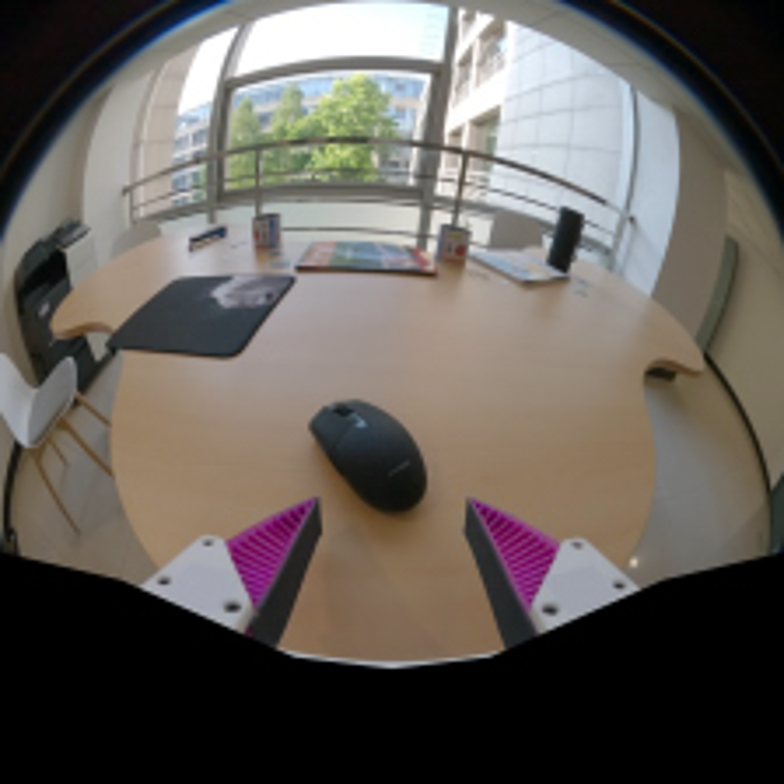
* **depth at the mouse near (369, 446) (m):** 0.21
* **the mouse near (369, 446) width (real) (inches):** 2
